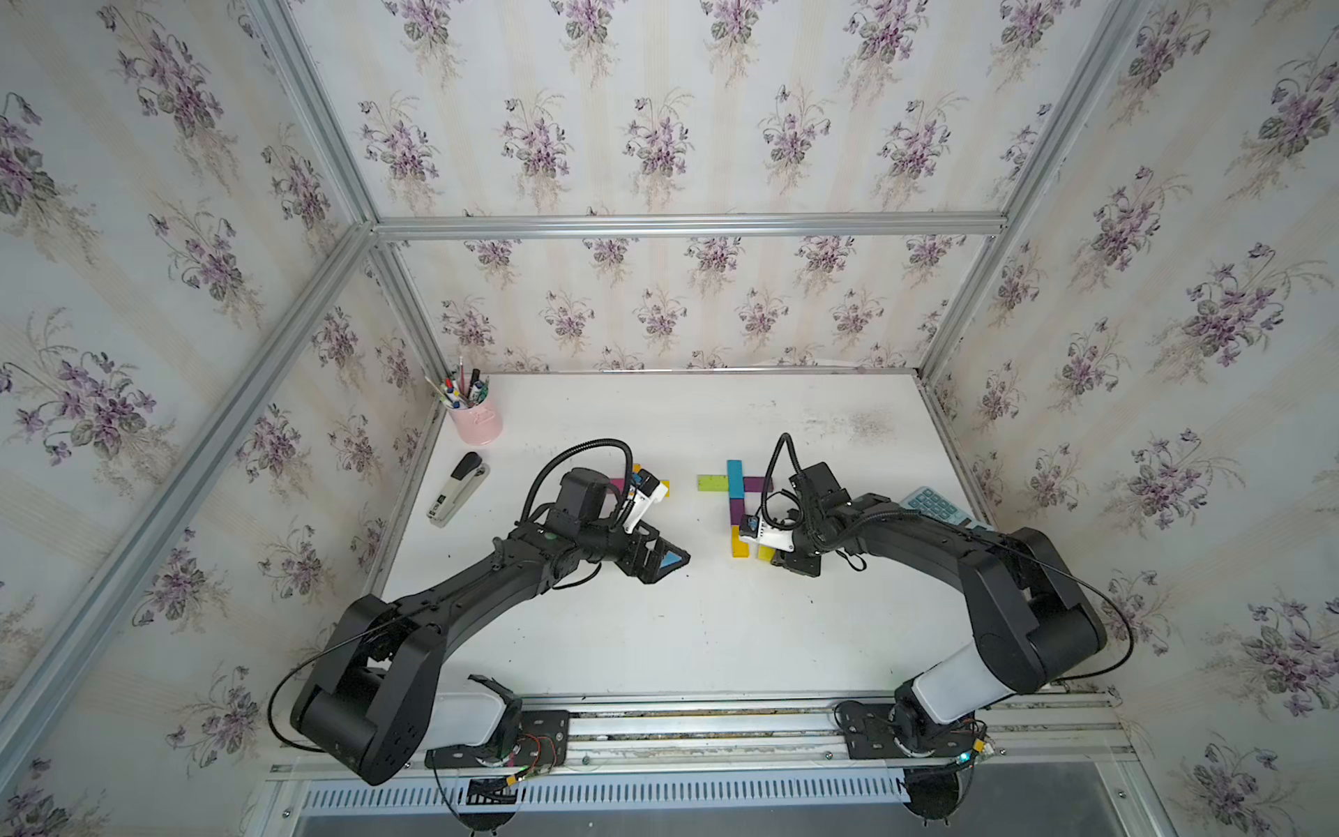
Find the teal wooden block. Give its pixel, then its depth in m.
(734, 469), 1.057 m
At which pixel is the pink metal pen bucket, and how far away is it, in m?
(482, 423), 1.047 m
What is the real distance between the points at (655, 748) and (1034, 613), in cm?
54.8
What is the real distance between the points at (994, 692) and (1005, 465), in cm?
64.6
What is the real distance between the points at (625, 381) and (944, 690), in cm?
89.9
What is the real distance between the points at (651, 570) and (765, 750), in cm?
31.5
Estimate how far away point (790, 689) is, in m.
0.796
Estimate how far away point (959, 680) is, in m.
0.573
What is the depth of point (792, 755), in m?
0.742
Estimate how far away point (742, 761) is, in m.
0.738
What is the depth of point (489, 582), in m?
0.531
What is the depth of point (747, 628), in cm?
86.0
